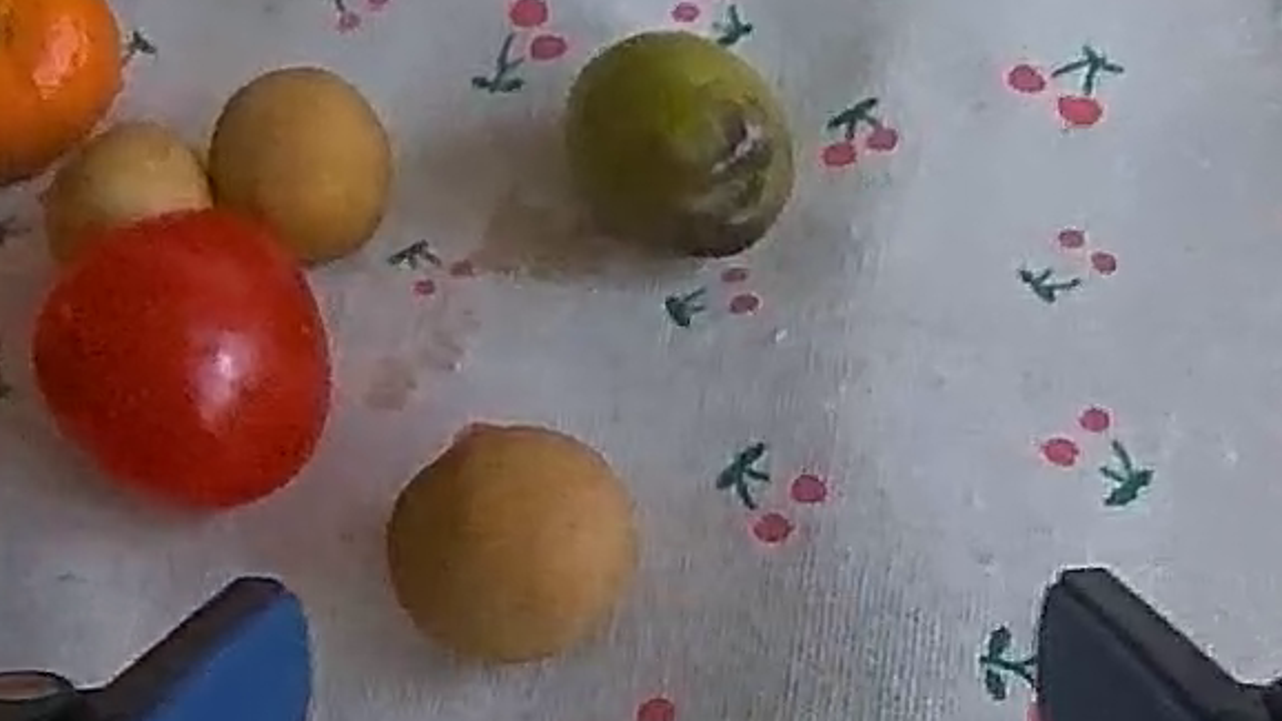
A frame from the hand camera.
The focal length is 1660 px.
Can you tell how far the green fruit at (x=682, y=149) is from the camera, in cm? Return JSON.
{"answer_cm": 20.7}
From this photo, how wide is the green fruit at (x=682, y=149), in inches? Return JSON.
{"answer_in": 1.2}
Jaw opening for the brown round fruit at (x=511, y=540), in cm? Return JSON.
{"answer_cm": 2.8}
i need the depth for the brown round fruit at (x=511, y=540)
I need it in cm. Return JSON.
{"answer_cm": 17.4}
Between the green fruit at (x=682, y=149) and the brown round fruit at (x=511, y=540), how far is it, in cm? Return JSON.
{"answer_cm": 5.7}
